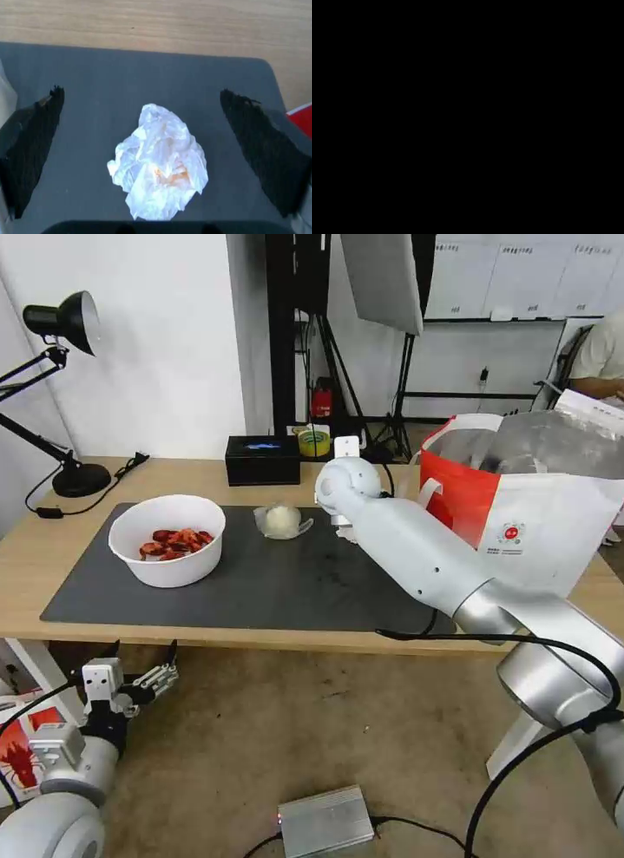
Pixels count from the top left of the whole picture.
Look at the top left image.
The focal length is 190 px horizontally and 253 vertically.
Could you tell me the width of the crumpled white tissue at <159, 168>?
0.079 m
